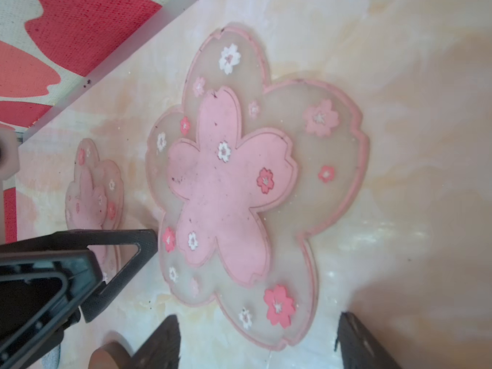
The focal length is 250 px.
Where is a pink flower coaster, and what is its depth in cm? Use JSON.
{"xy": [256, 156], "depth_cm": 12.4}
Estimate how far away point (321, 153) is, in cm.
10.3
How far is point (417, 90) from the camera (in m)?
0.08
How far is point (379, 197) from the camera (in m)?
0.09
